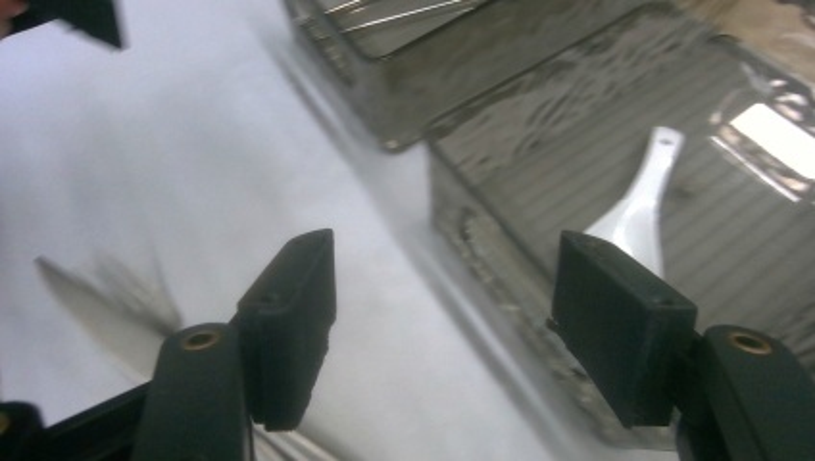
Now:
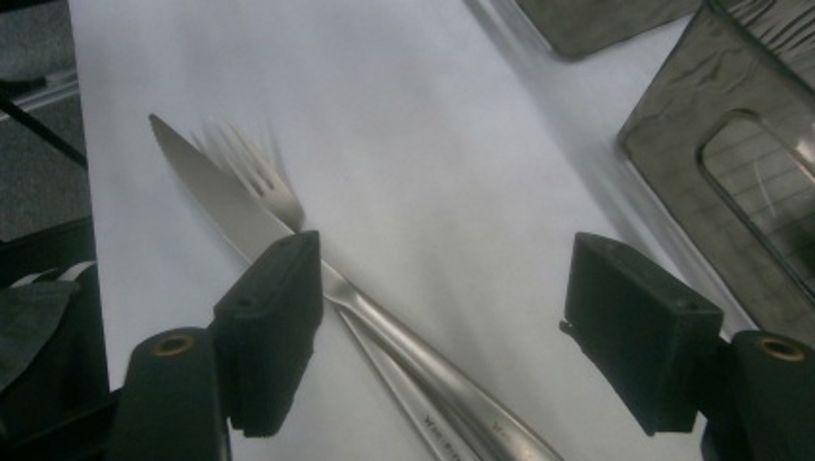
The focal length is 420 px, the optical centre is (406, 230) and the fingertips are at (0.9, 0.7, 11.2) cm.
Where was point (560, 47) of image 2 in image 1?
[383, 144]
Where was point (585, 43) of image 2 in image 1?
[402, 139]
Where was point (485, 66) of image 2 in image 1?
[327, 166]
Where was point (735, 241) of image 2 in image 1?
[512, 295]
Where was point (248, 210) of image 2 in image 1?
[126, 327]
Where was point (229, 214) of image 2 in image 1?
[110, 333]
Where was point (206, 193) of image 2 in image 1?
[89, 318]
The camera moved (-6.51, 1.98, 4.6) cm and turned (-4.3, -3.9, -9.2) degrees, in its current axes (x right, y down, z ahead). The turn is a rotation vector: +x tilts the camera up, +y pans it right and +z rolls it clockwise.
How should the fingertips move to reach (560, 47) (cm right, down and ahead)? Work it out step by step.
Match in image 1: (383, 144)
Lens distortion: small
Corrected for the turn = (383, 144) rotated by (4.3, 3.9, 9.2) degrees = (428, 110)
Shift in x = 428 - 560 = -132 px
Pixels from centre = 428 - 406 = 22 px
Depth = (focal length * move right - pixels from centre * move ahead) / shift = (420 * (-6.51) - 22 * 4.6) / (-132) = (-2734.2 - 101.2) / (-132) = -2835.4 / (-132) = 21.5 cm
Right of the camera ~ 7.9 cm
Down from the camera ~ -9.5 cm
From the fingertips = (right, down, depth) - fingertips = (7.9, -9.5, 21.5) - (0.9, 0.7, 11.2) = (7.0, -10.2, 10.3) cm
If I closed now, would that point be between the fingertips? no
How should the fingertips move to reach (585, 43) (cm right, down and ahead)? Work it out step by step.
Match in image 1: (402, 139)
Lens distortion: small
Corrected for the turn = (402, 139) rotated by (4.3, 3.9, 9.2) degrees = (448, 108)
Shift in x = 448 - 585 = -137 px
Pixels from centre = 448 - 406 = 42 px
Depth = (focal length * move right - pixels from centre * move ahead) / shift = (420 * (-6.51) - 42 * 4.6) / (-137) = (-2734.2 - 193.2) / (-137) = -2927.4 / (-137) = 21.4 cm
Right of the camera = (x - centre x) * depth / focal length = (585 - 406) * 21.4 / 420 = 9.1 cm
Down from the camera = (y - centre y) * depth / focal length = (43 - 230) * 21.4 / 420 = -9.5 cm
From the fingertips = (right, down, depth) - fingertips = (9.1, -9.5, 21.4) - (0.9, 0.7, 11.2) = (8.2, -10.2, 10.2) cm
If I closed now, would that point be between the fingertips? no
